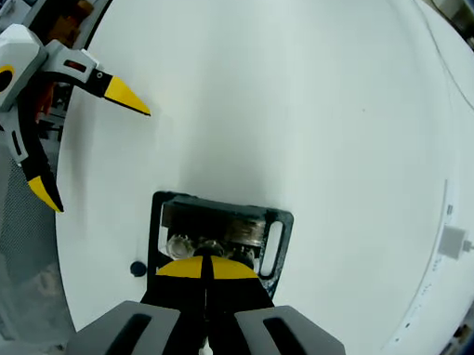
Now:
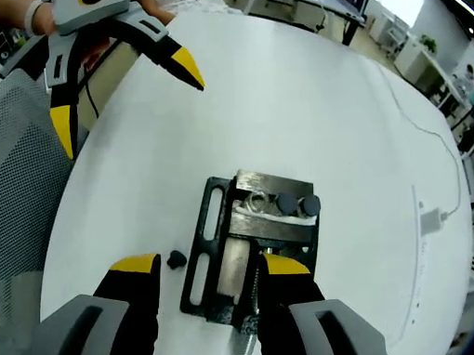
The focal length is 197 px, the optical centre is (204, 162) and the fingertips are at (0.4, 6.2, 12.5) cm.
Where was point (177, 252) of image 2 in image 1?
[140, 262]
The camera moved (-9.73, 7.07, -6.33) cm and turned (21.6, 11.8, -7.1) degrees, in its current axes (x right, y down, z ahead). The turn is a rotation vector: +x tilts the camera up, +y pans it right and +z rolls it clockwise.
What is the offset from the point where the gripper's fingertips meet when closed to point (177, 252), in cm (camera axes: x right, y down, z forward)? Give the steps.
In image 1: (140, 262)
Lens distortion: too large to triangulate
Depth by eye ≈ 18.3 cm
Right of the camera ≈ -2.7 cm
Down from the camera ≈ 9.0 cm
From the fingertips = (right, down, depth) - fingertips = (-2.7, 9.0, 18.3) - (0.4, 6.2, 12.5) = (-3.1, 2.8, 5.8) cm
Would the fingertips close on that exact spot? no
